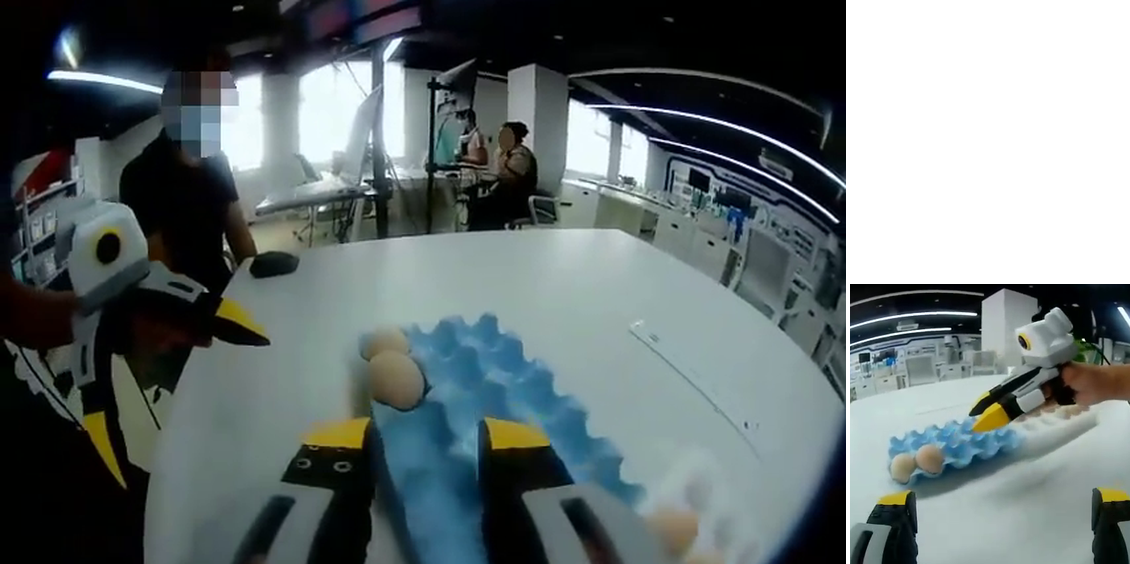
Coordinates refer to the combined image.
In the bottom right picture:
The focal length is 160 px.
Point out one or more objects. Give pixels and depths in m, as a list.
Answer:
- white table (1002,511): 0.175 m
- blue egg tray (953,448): 0.258 m

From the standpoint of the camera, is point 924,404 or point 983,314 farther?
point 983,314

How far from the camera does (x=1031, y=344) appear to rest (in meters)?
0.185

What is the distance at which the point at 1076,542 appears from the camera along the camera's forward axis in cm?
11.9

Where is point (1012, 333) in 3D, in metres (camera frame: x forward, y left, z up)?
(3.042, -0.474, 2.011)

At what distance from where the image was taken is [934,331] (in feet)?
18.140

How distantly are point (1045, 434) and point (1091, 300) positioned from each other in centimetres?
456.2

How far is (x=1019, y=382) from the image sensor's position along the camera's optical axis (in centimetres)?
23.6

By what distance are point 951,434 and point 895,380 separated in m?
2.529

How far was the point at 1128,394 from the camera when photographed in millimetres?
163

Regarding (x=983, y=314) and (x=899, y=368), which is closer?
(x=899, y=368)

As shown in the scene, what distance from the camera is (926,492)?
203mm

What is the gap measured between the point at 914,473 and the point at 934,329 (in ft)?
22.957

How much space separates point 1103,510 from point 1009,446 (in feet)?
0.678

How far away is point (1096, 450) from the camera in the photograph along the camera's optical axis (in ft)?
0.904

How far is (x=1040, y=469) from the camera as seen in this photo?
0.800ft

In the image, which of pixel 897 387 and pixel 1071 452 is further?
pixel 897 387

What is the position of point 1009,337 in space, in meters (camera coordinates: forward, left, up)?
(3.046, -0.389, 1.884)
